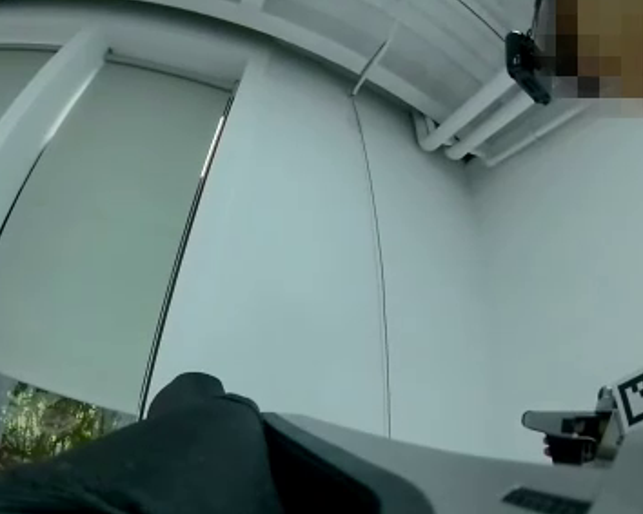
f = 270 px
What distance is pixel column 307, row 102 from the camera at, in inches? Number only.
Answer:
50.2
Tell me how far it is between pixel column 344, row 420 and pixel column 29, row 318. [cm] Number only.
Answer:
113.3
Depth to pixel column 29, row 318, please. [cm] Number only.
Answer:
57.5
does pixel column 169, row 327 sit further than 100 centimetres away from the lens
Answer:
no
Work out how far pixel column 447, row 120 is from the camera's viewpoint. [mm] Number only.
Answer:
1425
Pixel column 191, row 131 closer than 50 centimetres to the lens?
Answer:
no
